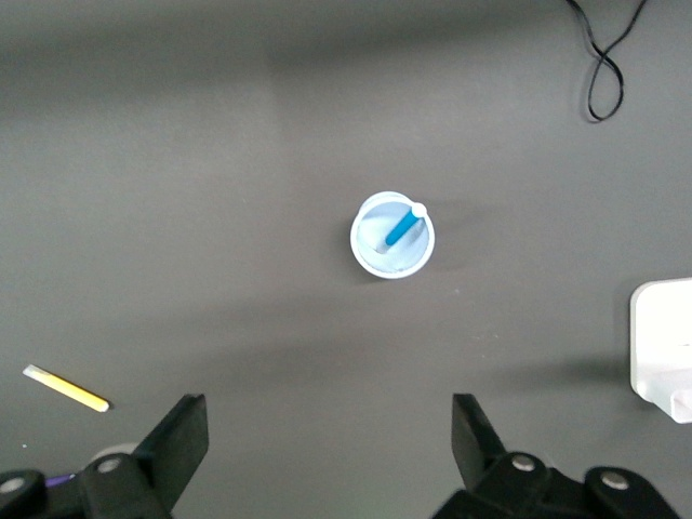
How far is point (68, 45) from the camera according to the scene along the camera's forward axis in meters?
0.527

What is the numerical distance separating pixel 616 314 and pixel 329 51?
508mm

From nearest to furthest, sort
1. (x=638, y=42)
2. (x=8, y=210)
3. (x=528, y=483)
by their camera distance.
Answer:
(x=528, y=483) < (x=638, y=42) < (x=8, y=210)

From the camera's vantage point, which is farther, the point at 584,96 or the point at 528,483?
the point at 584,96

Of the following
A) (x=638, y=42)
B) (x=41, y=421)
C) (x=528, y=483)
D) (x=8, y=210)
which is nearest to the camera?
(x=528, y=483)

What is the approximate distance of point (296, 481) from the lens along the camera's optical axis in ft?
2.101

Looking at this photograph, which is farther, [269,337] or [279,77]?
[269,337]

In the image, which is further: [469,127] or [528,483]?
[469,127]

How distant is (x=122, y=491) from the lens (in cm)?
9.3

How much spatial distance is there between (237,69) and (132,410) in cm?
51.6

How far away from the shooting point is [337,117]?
0.526 meters

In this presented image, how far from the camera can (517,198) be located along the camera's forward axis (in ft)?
1.751

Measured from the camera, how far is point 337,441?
622 millimetres

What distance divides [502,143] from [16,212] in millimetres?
661

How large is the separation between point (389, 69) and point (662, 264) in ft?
1.417

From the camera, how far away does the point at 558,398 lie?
58.7 centimetres

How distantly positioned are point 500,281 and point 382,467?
12.94 inches

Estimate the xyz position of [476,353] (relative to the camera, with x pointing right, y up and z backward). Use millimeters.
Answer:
(177, -128, -580)

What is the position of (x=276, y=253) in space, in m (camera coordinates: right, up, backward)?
(-0.098, 0.010, -0.568)

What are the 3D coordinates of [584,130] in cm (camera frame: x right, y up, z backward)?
(29.1, 16.2, -51.2)

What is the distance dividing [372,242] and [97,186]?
0.380 m

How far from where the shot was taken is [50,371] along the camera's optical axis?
627mm

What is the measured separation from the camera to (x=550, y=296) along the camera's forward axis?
0.558 m
